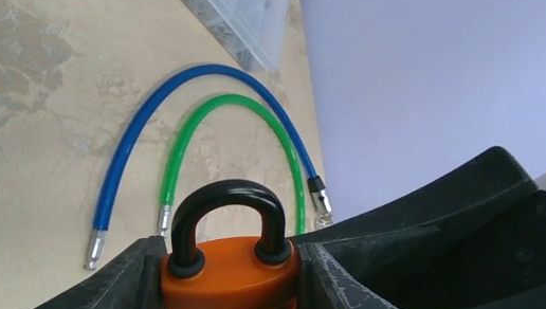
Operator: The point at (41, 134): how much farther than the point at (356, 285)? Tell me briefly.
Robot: By about 23.9 centimeters.
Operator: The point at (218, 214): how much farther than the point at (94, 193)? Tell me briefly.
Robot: By about 14.4 centimeters.
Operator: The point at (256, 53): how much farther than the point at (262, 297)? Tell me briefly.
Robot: By about 44.4 centimeters.
